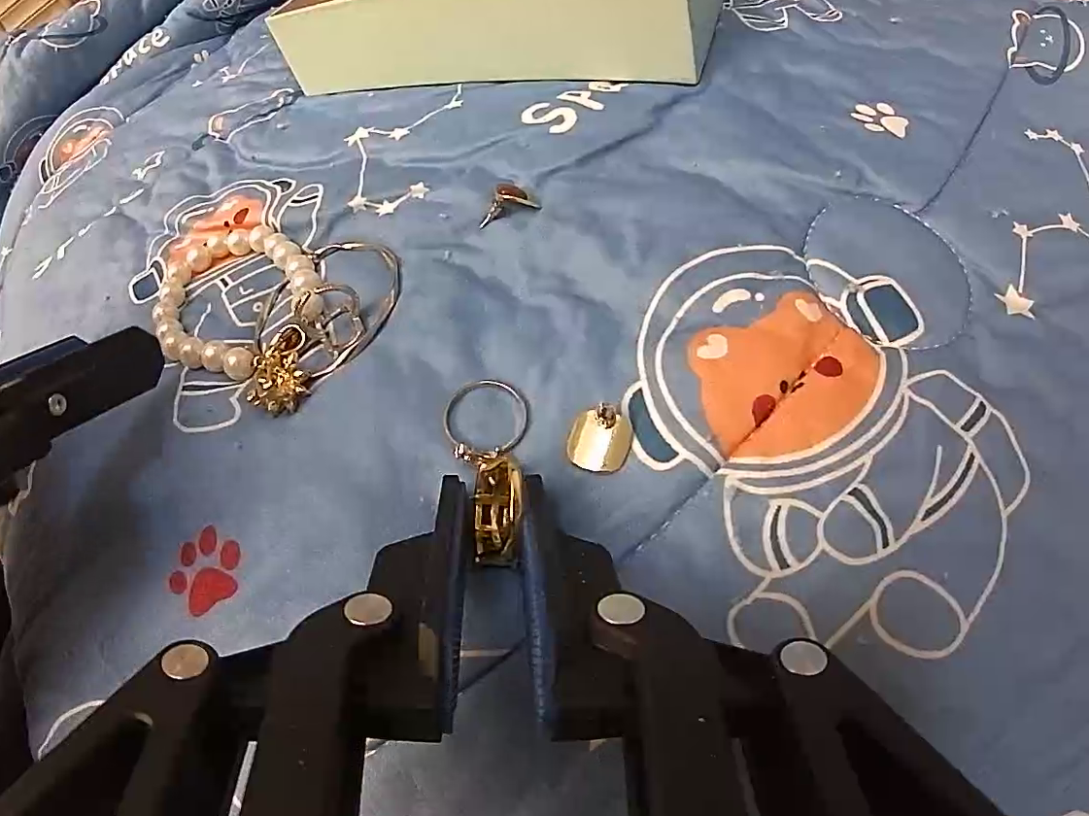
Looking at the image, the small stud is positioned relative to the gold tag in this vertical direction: up.
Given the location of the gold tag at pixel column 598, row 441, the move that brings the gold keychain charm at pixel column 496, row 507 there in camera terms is 2.2 cm right, 1.2 cm up and 0.7 cm forward.
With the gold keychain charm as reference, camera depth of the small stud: farther.
